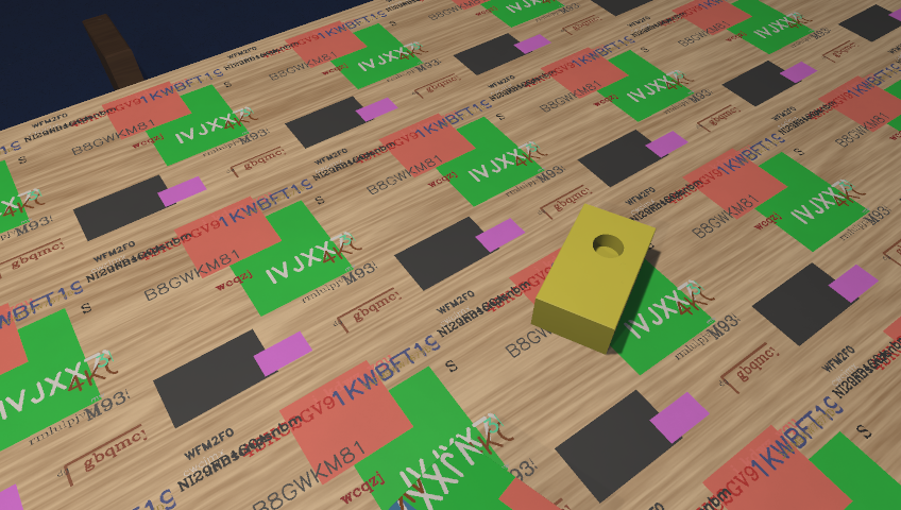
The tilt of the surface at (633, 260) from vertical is 90 deg.
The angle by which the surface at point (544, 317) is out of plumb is 0 deg.
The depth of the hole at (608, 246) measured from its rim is 1.3 cm.
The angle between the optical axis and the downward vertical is 39 deg.
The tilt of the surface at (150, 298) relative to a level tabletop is 0 deg.
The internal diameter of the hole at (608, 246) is 2.1 cm.
